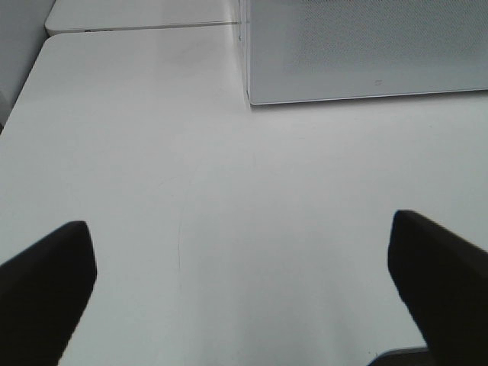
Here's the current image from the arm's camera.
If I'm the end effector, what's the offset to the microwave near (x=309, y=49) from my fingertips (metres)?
Right 0.085 m, up 0.042 m, forward 0.371 m.
